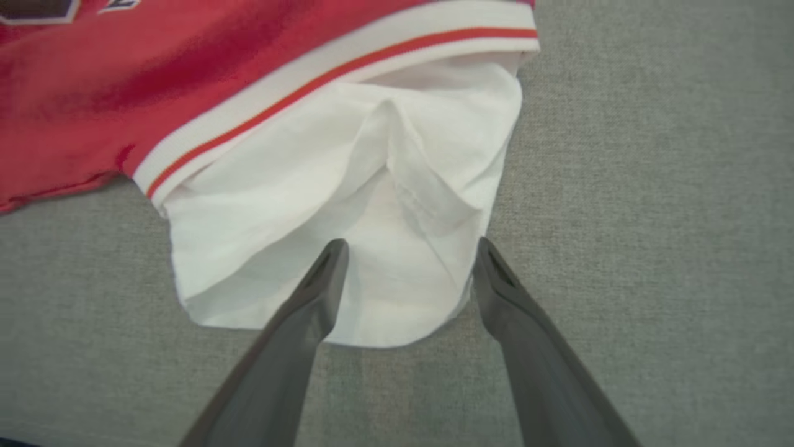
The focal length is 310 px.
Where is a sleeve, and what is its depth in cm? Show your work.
Location: (310, 187)
Edge pixels: (175, 279), (511, 129)
Size in pixels = √((511 - 175)² + (279 - 129)²) = 368 px
True size ≈ 12.1 cm
Depth = focal length · true size / size in pixels = 310 · 12.1 / 368 = 10.2 cm
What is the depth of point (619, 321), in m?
0.106
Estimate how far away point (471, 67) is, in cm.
11.0
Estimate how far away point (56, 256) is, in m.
0.123
